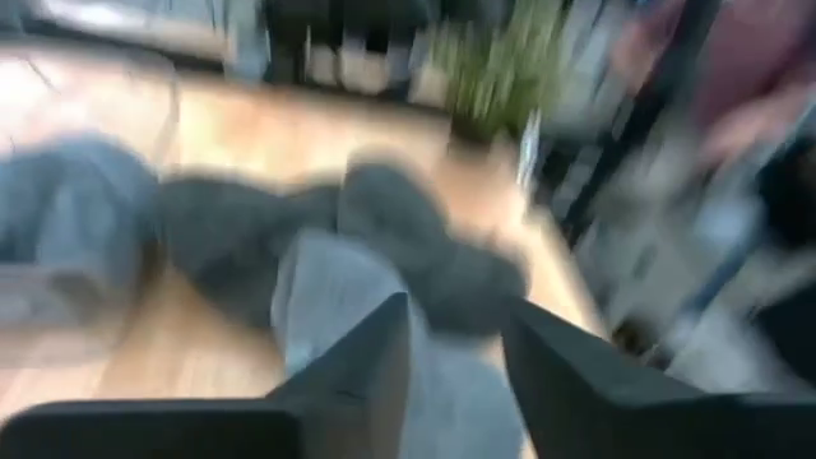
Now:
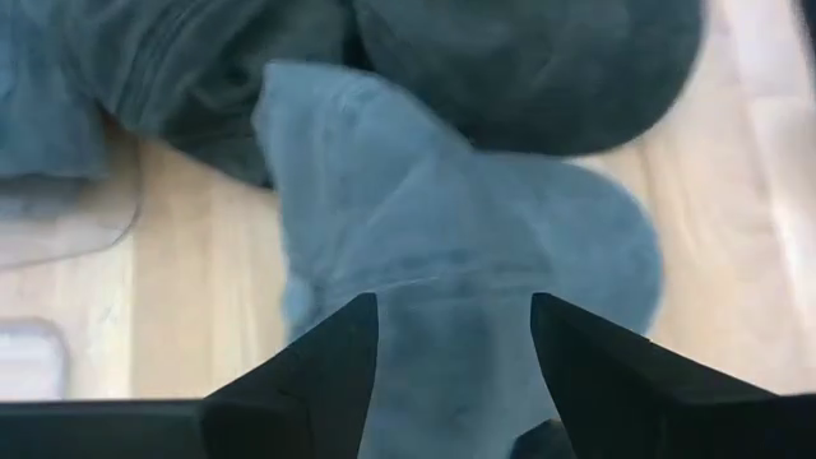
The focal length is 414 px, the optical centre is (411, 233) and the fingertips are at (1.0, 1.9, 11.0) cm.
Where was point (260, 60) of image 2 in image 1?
[280, 242]
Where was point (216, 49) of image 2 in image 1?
[257, 231]
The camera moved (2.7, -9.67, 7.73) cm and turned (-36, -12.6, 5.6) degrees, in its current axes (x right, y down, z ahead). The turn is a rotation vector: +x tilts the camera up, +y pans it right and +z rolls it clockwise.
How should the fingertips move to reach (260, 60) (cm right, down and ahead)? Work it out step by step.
Same point in image 1: (280, 242)
Lens distortion: small
Without the rotation = (280, 242) rotated by (36, 12.6, -5.6) degrees = (349, -36)
Shift in y = -36 − 60 = -96 px
Pixels from centre = -36 − 233 = -269 px
Depth = (focal length × move down − pixels from centre × move ahead) ÷ shift = (414 × (-9.67) − (-269) × 7.73) ÷ (-96) = (-4003.38 − (-2079.37)) ÷ (-96) = -1924.01 ÷ (-96) = 20.0 cm
Right of the camera = (x − centre x) × depth ÷ focal length = (260 − 411) × 20.0 ÷ 414 = -7.3 cm
Down from the camera = (y − centre y) × depth ÷ focal length = (60 − 233) × 20.0 ÷ 414 = -8.4 cm
Offset = (right, down, depth) − fingertips = (-7.3, -8.4, 20.0) − (1.0, 1.9, 11.0) = (-8.3, -10.3, 9.0) cm
Would closing now pinch that exact spot? no
